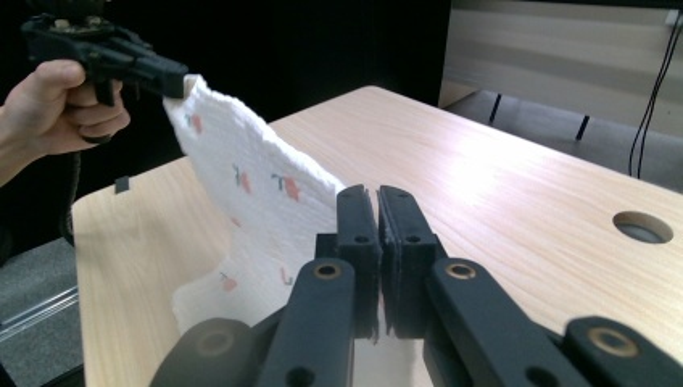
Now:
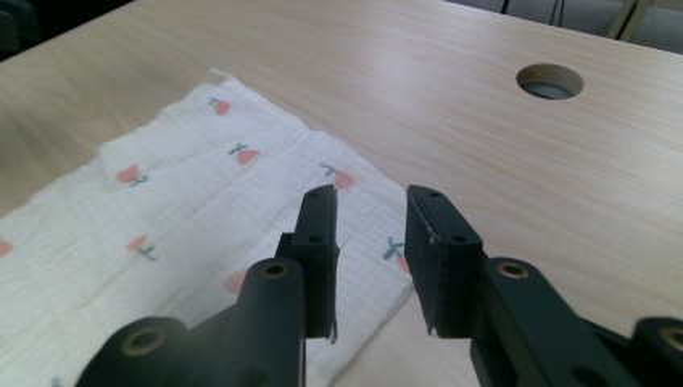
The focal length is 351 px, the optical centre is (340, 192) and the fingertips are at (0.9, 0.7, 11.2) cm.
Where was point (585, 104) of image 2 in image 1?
[676, 251]
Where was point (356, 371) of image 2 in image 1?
out of view
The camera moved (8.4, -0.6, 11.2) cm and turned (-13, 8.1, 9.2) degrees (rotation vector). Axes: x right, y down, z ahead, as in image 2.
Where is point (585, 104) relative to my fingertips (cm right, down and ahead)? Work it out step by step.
Match in image 1: (676, 251)
Lens distortion: small, but there's too little parallax to triangulate reliably
Estimated depth ~ 26.3 cm
Right of the camera ~ 18.5 cm
Down from the camera ~ -6.7 cm
From the fingertips = (right, down, depth) - fingertips = (18.5, -6.7, 26.3) - (0.9, 0.7, 11.2) = (17.6, -7.4, 15.1) cm
Between the fingers? no
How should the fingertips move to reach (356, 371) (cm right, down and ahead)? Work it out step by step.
Match in image 1: out of view, so can't triangulate
Estimated depth ~ 16.9 cm
Right of the camera = (x - centre x) * depth / focal length = (356 - 340) * 16.9 / 351 = 0.8 cm
Down from the camera = (y - centre y) * depth / focal length = (371 - 192) * 16.9 / 351 = 8.6 cm
From the fingertips = (right, down, depth) - fingertips = (0.8, 8.6, 16.9) - (0.9, 0.7, 11.2) = (-0.1, 7.9, 5.7) cm
Between the fingers? no
